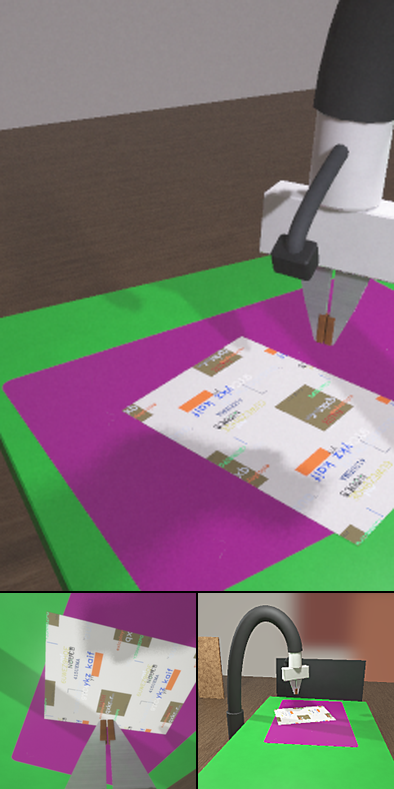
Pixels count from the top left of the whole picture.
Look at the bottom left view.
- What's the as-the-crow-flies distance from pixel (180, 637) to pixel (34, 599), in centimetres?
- That's roughly 24.2 cm.
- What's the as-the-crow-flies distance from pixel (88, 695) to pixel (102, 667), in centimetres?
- That's roughly 6.5 cm.
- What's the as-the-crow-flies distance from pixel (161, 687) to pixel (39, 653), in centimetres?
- That's roughly 24.2 cm.
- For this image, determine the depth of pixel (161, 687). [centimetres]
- Estimated at 27.2 cm.
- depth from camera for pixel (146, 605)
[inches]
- It's roughly 8.1 in from the lens.
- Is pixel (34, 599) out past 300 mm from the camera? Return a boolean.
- False
